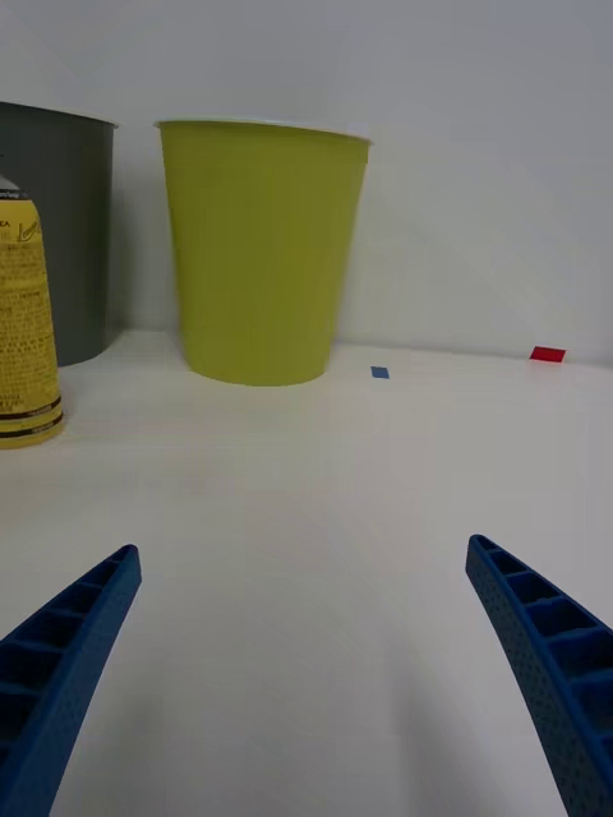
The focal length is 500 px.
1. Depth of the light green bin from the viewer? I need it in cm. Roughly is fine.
44
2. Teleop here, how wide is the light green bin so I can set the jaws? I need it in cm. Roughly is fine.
17
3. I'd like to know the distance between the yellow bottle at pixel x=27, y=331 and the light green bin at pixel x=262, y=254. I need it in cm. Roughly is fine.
20
